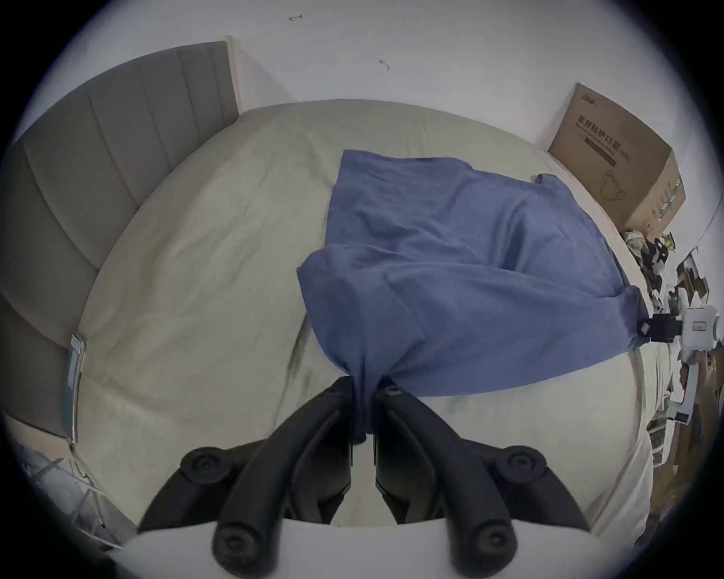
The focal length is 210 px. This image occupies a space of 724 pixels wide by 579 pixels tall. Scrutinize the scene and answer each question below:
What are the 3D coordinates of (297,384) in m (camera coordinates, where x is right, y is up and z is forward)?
(-0.048, -0.069, 0.145)

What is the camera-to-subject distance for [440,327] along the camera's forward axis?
14.7 cm

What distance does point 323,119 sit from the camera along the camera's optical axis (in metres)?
0.443

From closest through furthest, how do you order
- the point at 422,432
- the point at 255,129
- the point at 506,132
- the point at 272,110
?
1. the point at 422,432
2. the point at 255,129
3. the point at 272,110
4. the point at 506,132

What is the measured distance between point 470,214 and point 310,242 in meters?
0.207

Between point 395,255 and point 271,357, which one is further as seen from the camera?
point 395,255

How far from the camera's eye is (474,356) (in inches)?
5.90

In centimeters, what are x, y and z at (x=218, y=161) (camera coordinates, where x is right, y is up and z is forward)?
(-29.3, 26.4, 32.3)

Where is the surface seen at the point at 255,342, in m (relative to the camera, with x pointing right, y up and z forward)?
(-0.086, -0.042, 0.158)

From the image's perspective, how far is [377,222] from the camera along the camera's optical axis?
0.224 m

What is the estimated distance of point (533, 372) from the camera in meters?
0.148

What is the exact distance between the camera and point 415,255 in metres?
0.205

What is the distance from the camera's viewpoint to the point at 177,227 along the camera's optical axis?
224 mm

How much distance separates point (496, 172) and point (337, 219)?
1.232 ft

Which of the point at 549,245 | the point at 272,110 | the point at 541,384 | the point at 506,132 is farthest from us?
the point at 506,132

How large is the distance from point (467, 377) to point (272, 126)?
2.152ft

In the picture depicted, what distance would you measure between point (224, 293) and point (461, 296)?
8.33 inches

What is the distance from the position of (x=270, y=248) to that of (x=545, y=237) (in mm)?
371

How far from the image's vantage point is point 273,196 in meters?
0.252

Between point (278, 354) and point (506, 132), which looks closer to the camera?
point (278, 354)

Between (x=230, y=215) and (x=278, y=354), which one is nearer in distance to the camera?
(x=278, y=354)

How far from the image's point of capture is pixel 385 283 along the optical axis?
0.157 m

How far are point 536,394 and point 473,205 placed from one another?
0.248m
